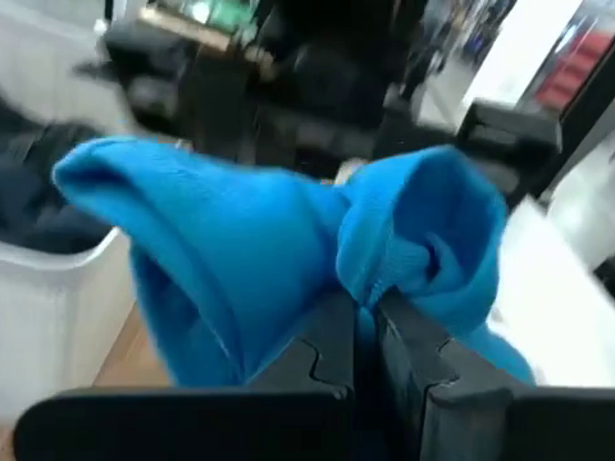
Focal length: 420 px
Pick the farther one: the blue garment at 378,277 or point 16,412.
point 16,412

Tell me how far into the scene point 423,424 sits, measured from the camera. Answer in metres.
0.061

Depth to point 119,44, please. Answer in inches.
6.5

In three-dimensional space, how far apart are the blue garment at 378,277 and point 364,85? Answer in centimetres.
10.3

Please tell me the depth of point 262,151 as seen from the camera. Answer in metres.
0.191

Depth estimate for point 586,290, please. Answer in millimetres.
438

